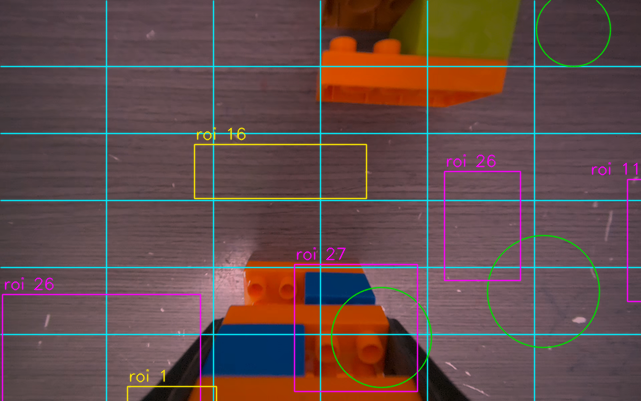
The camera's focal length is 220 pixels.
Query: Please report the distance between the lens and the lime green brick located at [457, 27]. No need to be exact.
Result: 73 mm
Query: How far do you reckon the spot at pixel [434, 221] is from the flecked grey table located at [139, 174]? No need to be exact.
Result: 155 mm
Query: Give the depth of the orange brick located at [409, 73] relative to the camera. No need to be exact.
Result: 76 mm
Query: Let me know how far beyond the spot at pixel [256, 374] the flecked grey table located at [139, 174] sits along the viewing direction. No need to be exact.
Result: 47 mm
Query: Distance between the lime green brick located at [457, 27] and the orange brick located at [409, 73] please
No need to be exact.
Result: 19 mm
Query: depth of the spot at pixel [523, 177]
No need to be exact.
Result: 115 mm
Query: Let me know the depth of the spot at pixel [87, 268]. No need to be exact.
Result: 125 mm
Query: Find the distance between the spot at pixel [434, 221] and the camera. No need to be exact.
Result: 120 mm
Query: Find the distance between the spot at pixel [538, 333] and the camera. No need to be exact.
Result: 137 mm
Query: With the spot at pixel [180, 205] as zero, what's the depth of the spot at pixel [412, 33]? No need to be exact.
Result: -39 mm
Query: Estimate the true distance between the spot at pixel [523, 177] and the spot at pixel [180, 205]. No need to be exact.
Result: 178 mm
